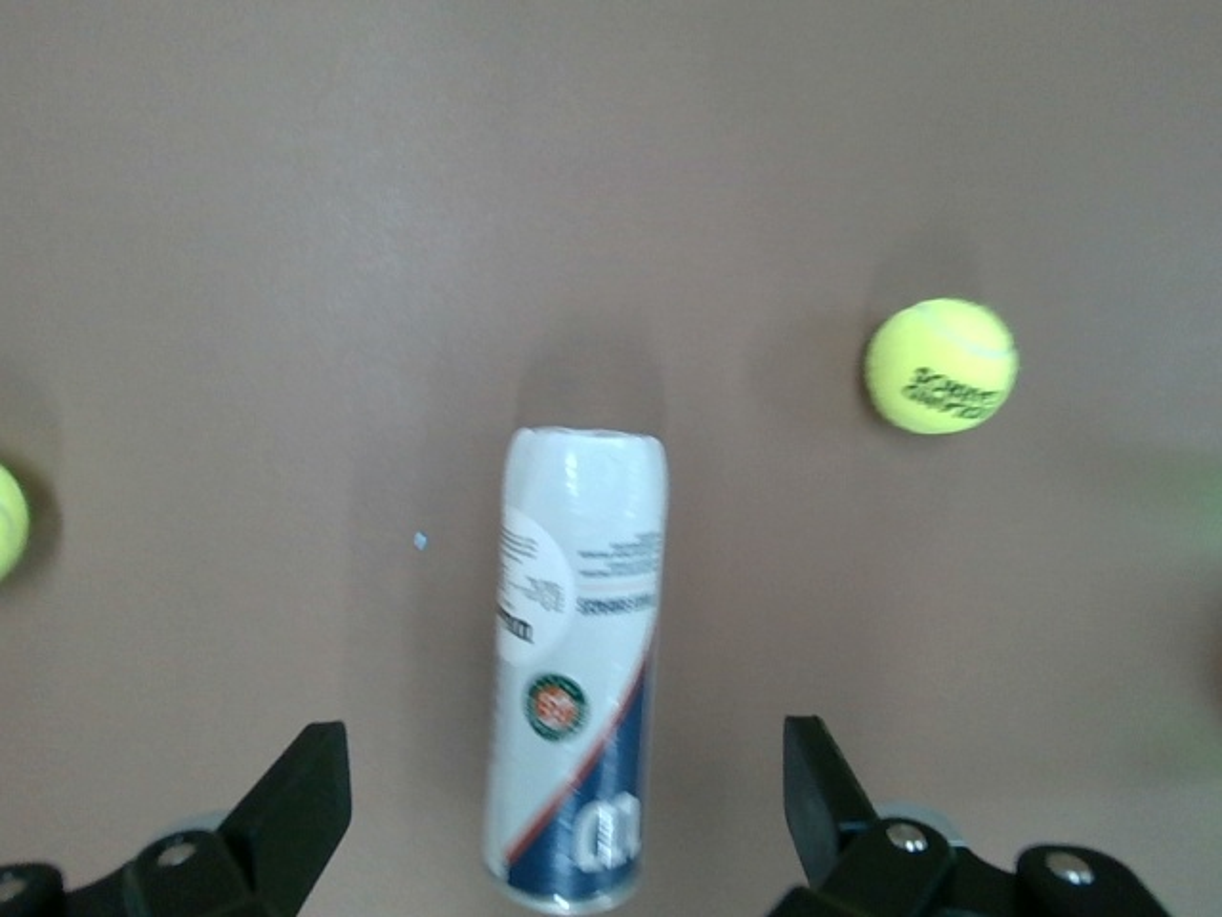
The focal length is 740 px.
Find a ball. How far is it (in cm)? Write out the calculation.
Pixel: (940, 365)
Edges: (941, 298), (941, 434)
Size in the image = 434 - 298 = 136 px
Actual size: about 6.7 cm
Depth = focal length * actual size / size in the image = 740 * 6.7 / 136 = 36.5 cm
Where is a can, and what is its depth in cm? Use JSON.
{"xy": [575, 660], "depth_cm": 31.7}
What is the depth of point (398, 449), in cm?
36.2
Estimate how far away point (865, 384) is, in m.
0.405
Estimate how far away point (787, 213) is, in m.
0.385
